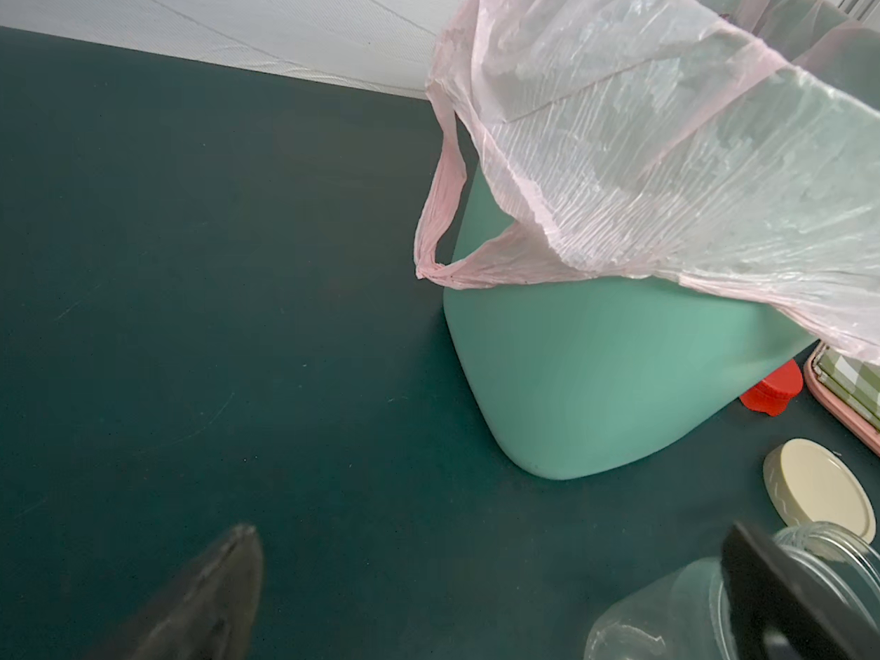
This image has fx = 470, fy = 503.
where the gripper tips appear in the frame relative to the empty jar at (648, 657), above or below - above
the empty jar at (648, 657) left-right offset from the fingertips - 3.5 in right
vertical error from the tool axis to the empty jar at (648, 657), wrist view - 7.9 in down
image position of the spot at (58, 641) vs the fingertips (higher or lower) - lower
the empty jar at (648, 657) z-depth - 10.3 in
